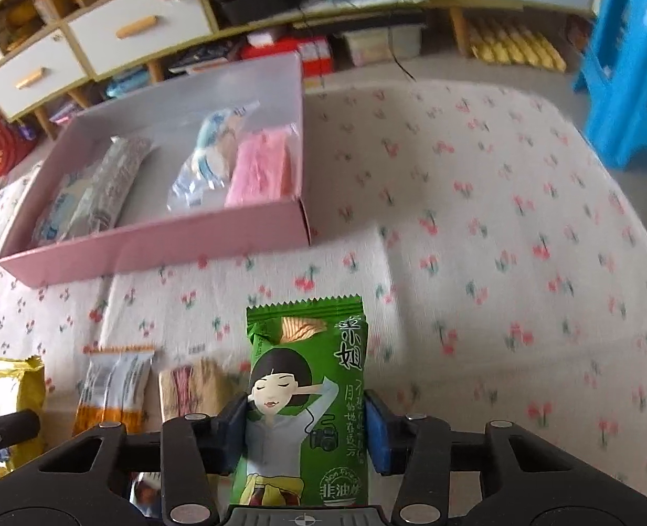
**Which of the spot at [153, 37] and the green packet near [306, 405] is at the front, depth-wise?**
The nearer one is the green packet near [306, 405].

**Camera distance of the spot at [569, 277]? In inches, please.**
Roughly 8.1 inches.

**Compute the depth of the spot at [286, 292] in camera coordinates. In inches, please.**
That's 9.0 inches.

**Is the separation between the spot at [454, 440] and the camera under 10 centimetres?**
Yes.

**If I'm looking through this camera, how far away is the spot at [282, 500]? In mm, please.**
Approximately 100 millimetres.

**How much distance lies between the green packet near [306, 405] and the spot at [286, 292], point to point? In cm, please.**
~11.7 centimetres

